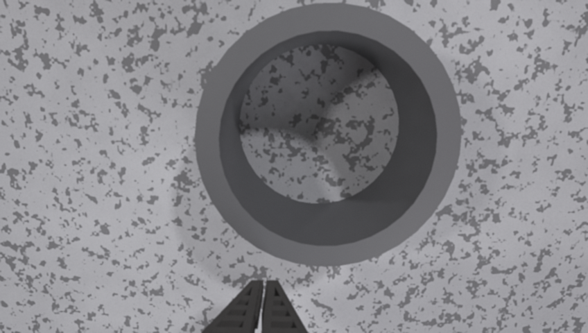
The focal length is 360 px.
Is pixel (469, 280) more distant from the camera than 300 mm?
No.
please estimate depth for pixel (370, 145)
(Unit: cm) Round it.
18 cm.
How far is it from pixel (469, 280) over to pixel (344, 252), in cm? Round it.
10 cm.
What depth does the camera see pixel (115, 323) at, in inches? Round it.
8 in.
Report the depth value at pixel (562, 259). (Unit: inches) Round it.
7 in.
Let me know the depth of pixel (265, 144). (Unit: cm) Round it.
18 cm.
